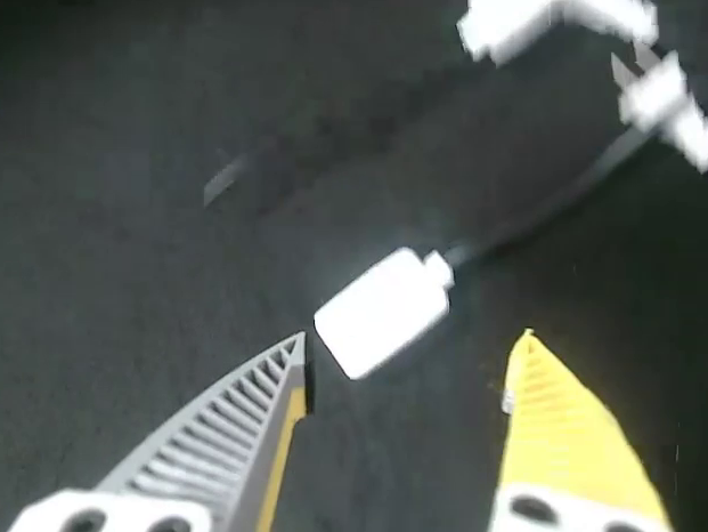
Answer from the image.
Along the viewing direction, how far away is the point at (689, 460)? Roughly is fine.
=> 19cm
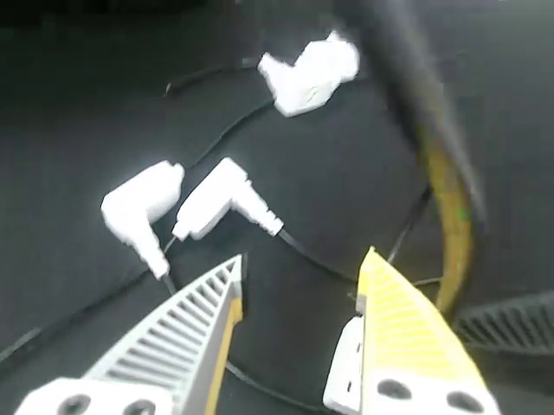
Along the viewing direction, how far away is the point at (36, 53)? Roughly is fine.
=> 33cm
